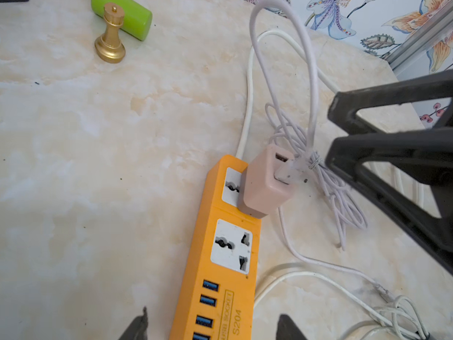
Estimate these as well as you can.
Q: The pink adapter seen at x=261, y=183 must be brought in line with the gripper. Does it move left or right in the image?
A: Left.
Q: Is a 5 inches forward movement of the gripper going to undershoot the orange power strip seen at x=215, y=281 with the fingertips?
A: No.
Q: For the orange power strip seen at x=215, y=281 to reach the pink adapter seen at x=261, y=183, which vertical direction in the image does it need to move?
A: Up.
